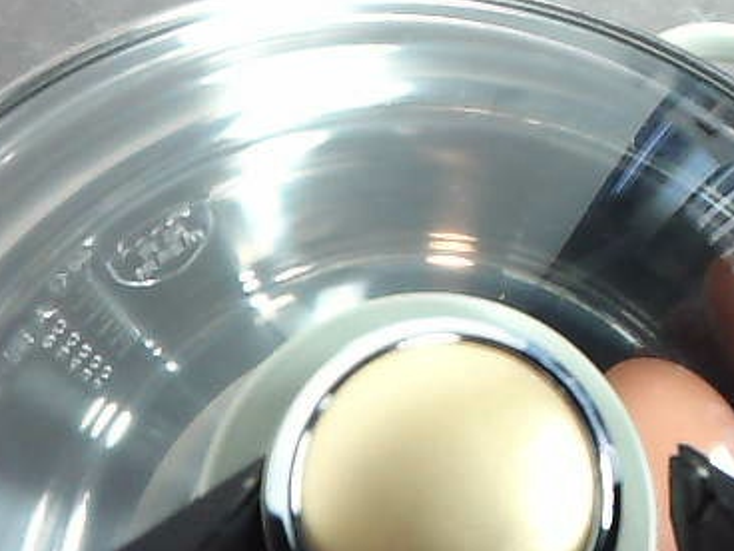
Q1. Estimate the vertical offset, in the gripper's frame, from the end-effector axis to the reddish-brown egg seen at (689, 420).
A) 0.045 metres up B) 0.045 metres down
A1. B

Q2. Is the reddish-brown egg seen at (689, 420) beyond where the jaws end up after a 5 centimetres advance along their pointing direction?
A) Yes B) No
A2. A

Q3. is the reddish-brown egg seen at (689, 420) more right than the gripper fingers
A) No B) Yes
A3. B

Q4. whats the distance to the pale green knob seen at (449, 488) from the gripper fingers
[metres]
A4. 0.016 metres

